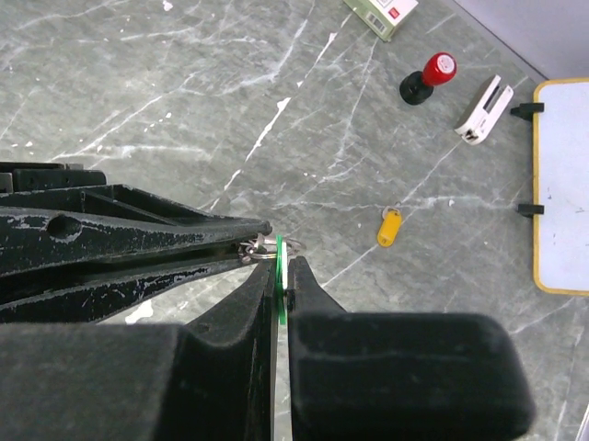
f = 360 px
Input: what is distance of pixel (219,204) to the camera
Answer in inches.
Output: 16.5 inches
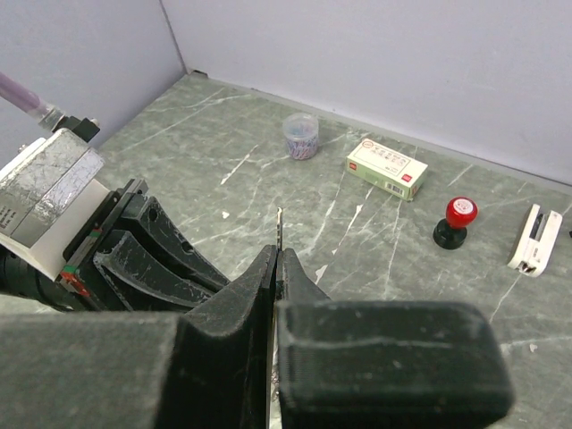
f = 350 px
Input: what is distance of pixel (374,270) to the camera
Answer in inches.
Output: 18.7 inches
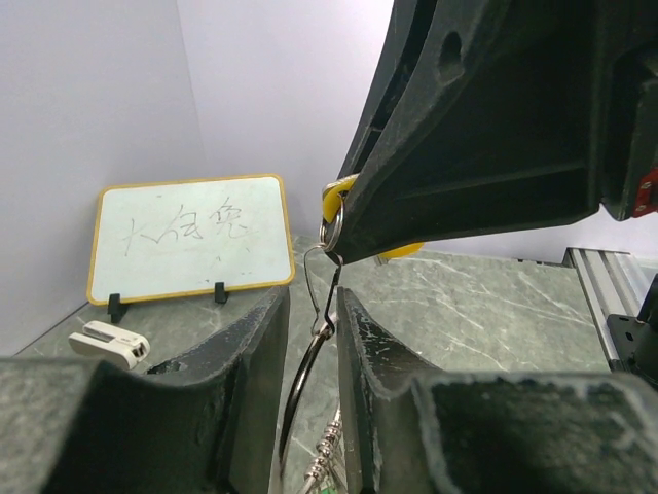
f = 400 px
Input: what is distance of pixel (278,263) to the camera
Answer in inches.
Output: 24.4 inches
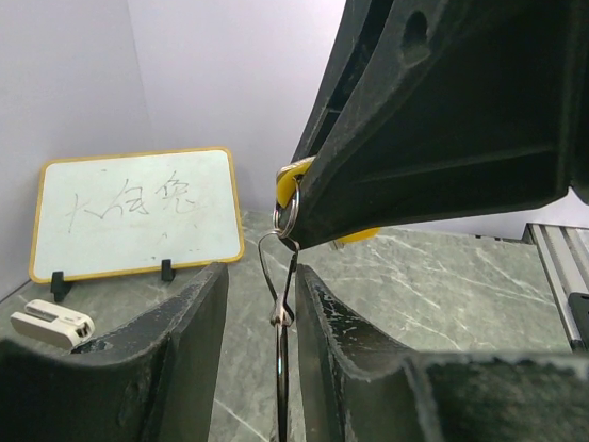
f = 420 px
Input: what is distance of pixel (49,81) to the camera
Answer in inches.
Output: 24.3 inches
